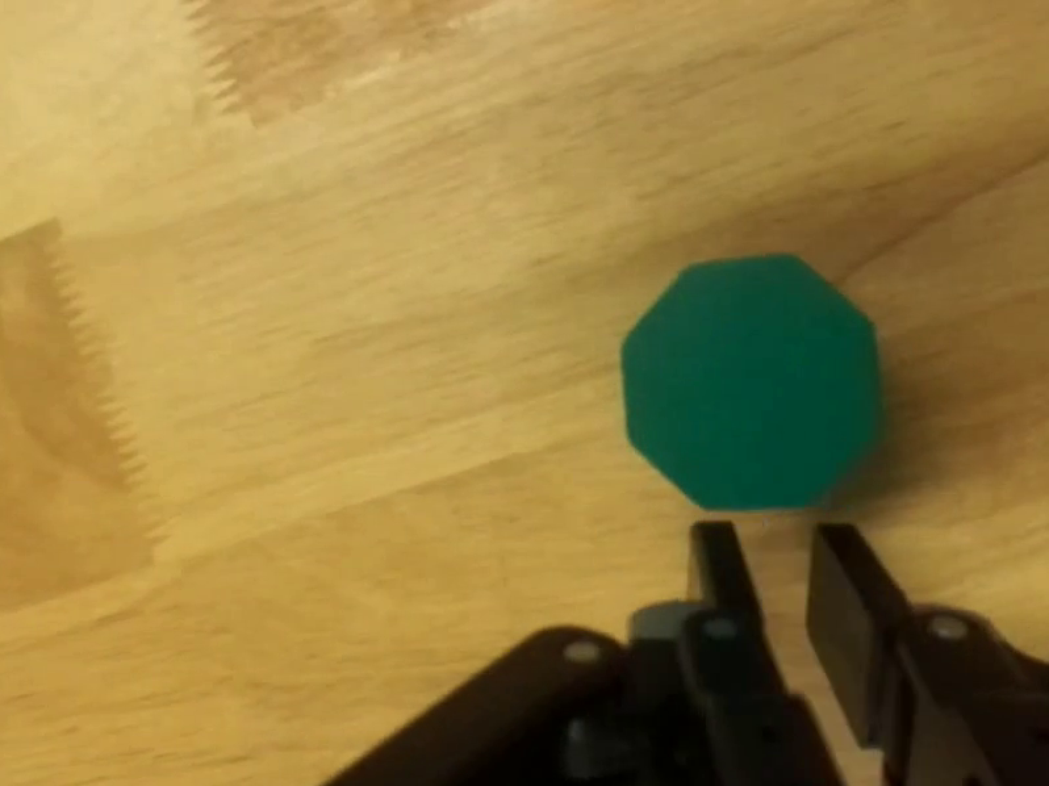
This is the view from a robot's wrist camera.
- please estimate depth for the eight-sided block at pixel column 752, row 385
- Maybe 5.6 in.
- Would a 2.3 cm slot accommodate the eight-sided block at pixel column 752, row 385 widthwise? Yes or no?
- No.
